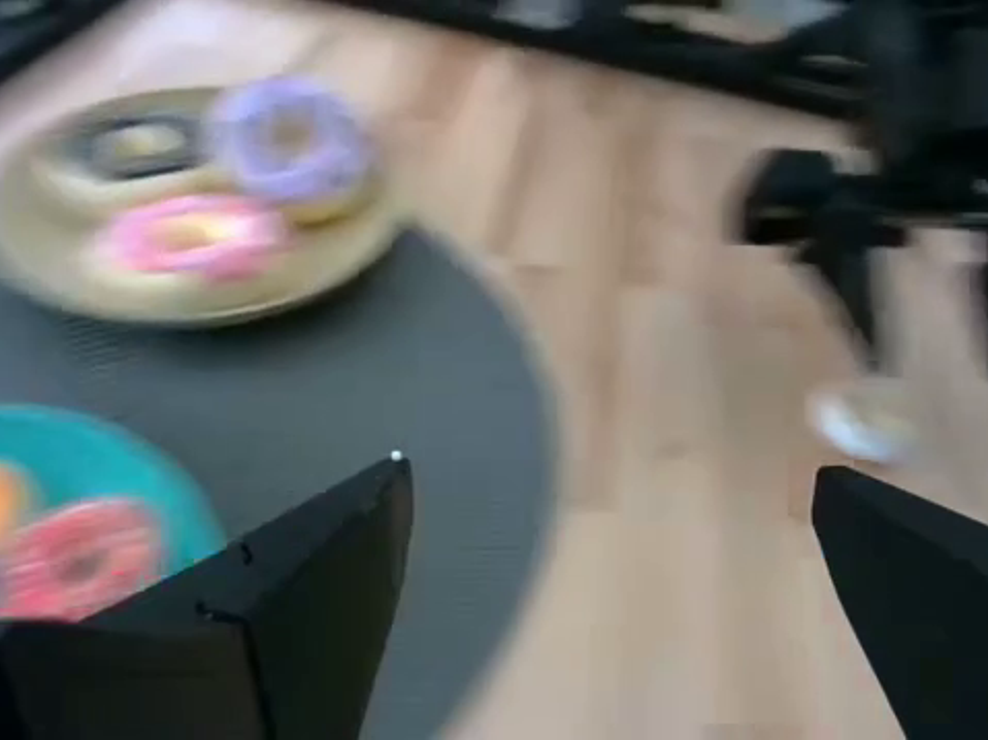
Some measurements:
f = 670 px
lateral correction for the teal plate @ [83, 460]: Left
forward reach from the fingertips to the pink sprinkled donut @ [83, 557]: 8.9 cm
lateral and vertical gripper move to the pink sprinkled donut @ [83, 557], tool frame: 17.0 cm left and 7.7 cm down
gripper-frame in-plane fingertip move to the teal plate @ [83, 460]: 19.2 cm left and 6.1 cm down
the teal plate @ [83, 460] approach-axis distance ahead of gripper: 12.7 cm
